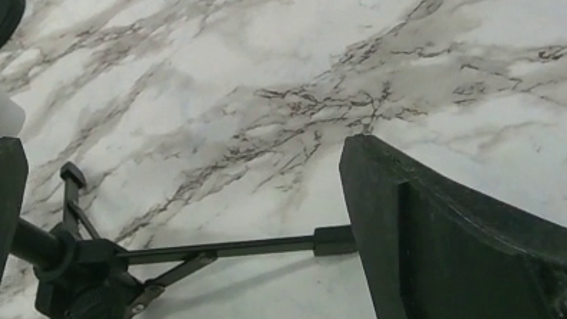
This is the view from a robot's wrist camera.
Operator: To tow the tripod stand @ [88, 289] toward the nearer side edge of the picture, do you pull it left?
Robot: Yes
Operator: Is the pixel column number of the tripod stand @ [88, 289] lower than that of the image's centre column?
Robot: Yes
